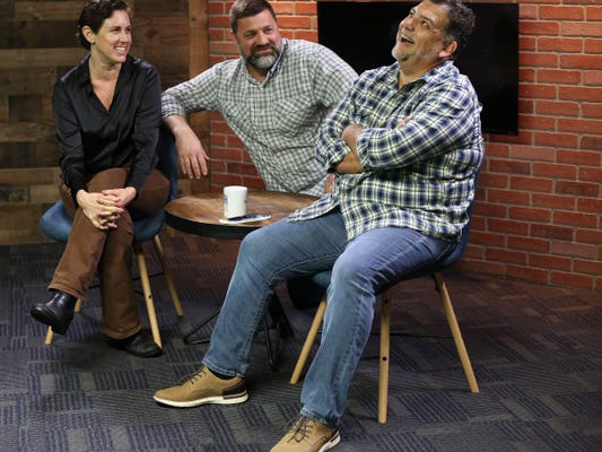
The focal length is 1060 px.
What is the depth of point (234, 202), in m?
3.66
